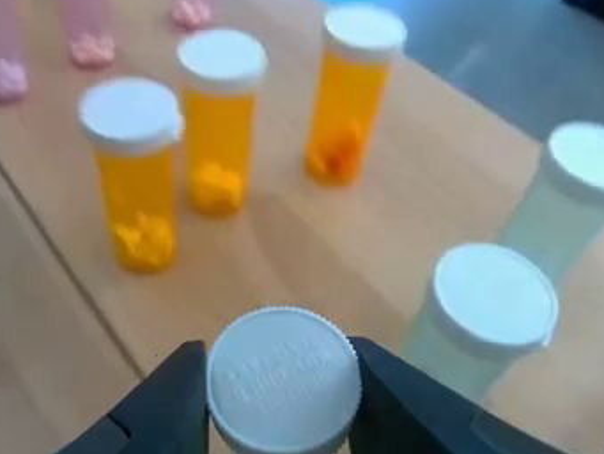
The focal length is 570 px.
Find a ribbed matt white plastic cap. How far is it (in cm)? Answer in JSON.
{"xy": [491, 297], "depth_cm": 12.1}
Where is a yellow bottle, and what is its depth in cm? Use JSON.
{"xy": [365, 32], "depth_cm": 18.1}
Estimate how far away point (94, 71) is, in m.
0.266
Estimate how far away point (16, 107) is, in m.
0.248
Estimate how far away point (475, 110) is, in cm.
26.1
